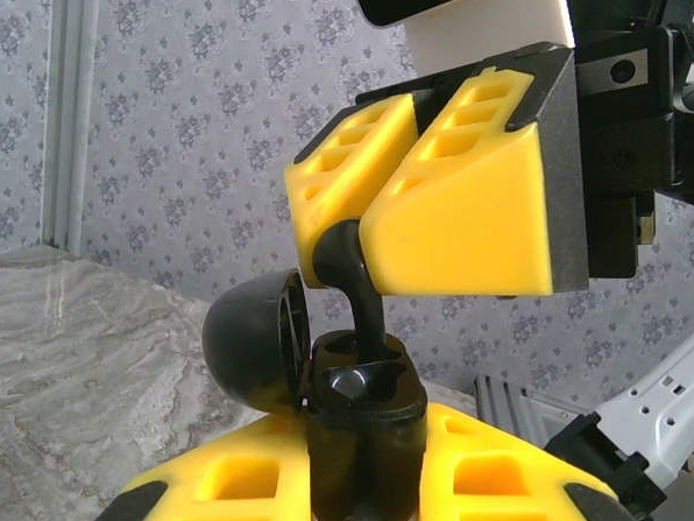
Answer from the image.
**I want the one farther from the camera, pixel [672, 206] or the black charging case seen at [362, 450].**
pixel [672, 206]

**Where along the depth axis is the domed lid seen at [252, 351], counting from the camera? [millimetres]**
70 millimetres

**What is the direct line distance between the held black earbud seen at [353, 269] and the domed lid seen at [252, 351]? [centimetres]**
2.4 centimetres

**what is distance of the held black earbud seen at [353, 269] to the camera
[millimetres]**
84 millimetres

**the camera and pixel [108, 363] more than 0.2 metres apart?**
yep

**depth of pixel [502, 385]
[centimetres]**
71.3 centimetres

